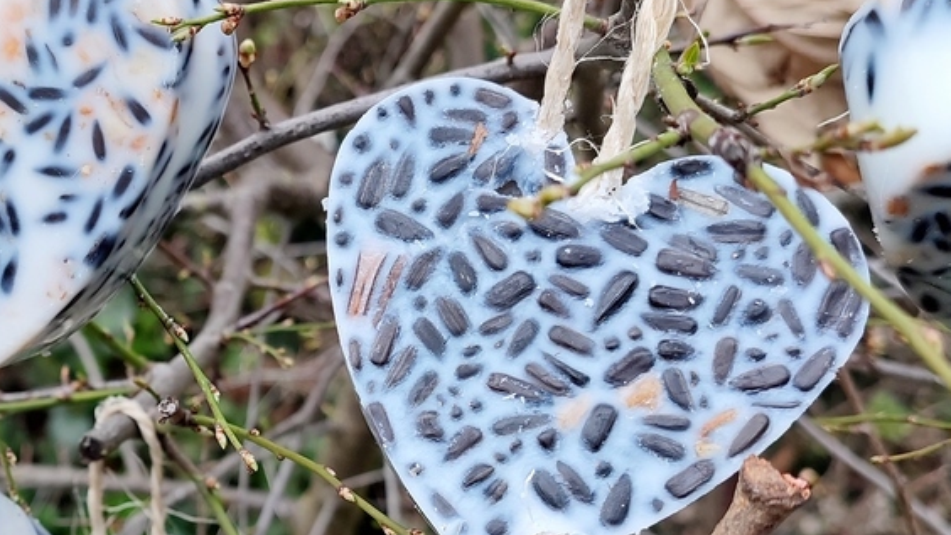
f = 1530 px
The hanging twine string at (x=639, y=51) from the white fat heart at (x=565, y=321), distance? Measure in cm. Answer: The distance is about 4.9 cm.
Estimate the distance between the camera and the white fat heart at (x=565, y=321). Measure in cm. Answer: About 27.3 cm from the camera.
